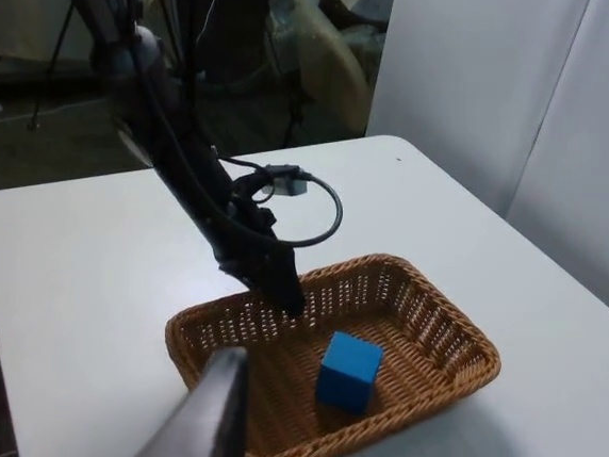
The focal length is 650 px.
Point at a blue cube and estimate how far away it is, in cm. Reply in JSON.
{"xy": [350, 365], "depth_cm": 61.2}
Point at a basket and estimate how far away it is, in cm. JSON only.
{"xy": [374, 297], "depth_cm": 75.8}
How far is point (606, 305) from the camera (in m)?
0.893
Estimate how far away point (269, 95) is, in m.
2.874
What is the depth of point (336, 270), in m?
0.721
